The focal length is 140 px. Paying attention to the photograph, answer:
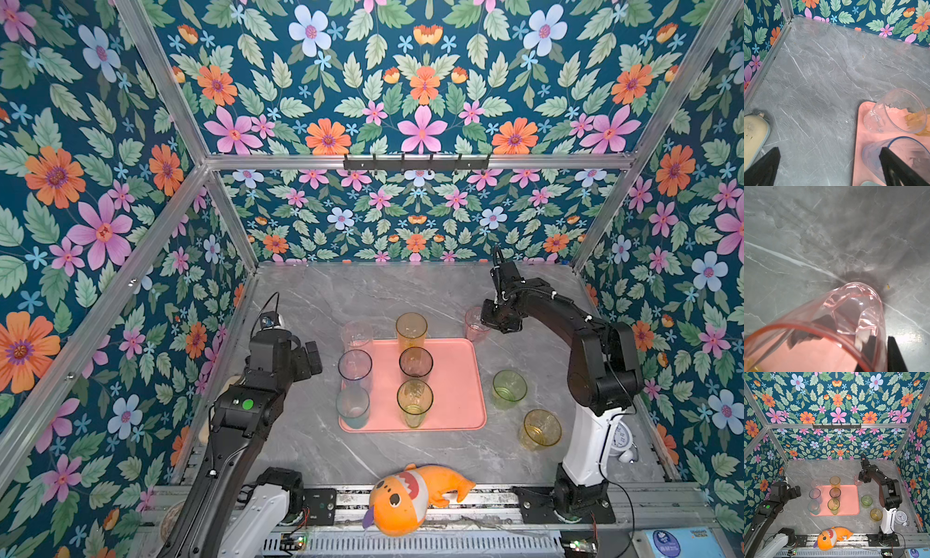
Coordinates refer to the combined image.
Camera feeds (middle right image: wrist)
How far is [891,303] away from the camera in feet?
0.47

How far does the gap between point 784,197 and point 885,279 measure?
0.466 feet

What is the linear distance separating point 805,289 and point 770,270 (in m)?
0.05

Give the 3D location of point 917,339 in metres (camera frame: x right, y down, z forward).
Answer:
(0.090, 0.064, 0.139)

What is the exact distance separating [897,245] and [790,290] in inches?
5.59

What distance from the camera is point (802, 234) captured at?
0.560 ft

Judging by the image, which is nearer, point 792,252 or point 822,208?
point 822,208

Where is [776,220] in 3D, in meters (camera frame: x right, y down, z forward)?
(-0.067, -0.065, 0.181)

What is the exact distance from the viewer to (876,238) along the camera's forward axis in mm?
135

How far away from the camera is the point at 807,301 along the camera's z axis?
189 mm

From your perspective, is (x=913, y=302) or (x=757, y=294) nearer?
(x=913, y=302)

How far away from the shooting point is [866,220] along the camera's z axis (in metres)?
0.13

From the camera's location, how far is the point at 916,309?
132 millimetres

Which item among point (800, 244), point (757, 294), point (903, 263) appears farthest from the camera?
point (757, 294)

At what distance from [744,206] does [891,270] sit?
18.9cm

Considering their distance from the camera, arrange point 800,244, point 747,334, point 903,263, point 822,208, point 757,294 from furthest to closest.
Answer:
point 747,334 → point 757,294 → point 800,244 → point 822,208 → point 903,263

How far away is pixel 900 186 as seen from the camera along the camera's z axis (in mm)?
113

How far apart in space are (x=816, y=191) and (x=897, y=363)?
16.2cm

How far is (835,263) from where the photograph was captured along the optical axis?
0.16 metres

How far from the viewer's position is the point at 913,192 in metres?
0.11

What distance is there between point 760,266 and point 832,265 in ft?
0.32

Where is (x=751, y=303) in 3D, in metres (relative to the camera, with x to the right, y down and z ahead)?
(-0.109, 0.029, 0.228)
